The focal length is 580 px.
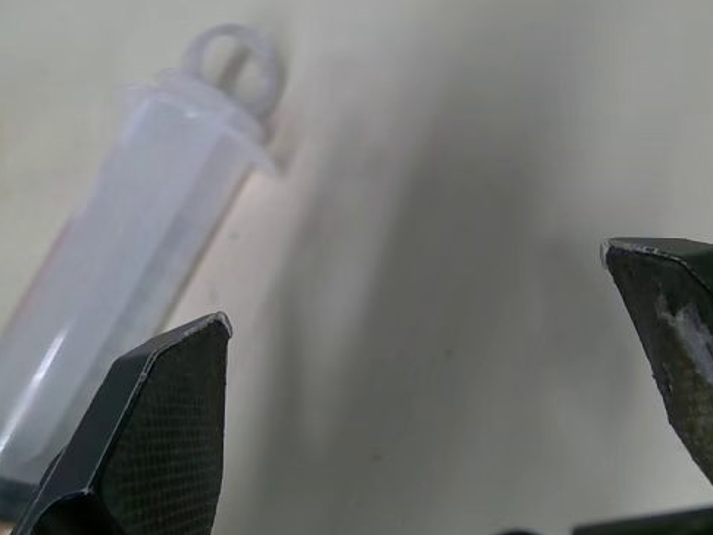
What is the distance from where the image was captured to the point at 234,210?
0.177 meters

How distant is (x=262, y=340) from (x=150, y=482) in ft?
0.305

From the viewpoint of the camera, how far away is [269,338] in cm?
16.1

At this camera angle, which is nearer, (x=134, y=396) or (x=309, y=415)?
(x=134, y=396)

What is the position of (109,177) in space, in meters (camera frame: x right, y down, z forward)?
(-0.073, -0.027, 0.173)

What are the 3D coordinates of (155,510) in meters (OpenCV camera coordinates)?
(-0.024, 0.029, 0.068)

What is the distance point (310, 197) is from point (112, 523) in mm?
125

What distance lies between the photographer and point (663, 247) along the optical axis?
85 millimetres

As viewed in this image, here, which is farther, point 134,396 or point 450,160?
point 450,160

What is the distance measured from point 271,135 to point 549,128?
84 mm

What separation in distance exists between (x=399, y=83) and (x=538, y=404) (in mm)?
107

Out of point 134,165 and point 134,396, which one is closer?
point 134,396

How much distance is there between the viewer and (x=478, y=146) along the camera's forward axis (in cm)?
17.2

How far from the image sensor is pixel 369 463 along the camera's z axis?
143 mm

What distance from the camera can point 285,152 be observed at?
7.14 inches

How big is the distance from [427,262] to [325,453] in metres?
0.058

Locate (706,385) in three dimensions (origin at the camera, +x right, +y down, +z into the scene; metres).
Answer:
(0.045, 0.015, 0.073)

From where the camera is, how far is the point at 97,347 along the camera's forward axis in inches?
6.33

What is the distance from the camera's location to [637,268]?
90mm

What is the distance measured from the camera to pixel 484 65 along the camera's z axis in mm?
182

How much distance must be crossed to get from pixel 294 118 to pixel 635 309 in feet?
0.409
